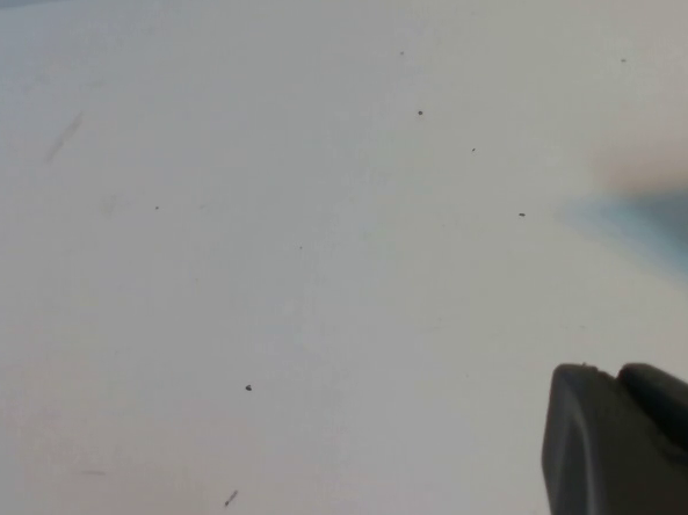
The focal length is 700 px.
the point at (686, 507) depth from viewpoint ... 72 millimetres
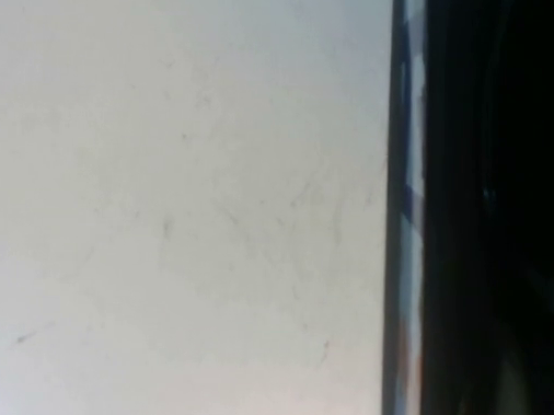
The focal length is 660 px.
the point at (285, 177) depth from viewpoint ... 155 millimetres
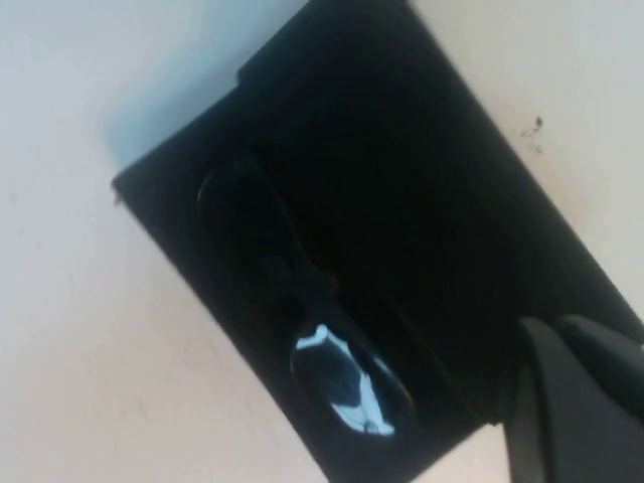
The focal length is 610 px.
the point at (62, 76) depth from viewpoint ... 288 millimetres
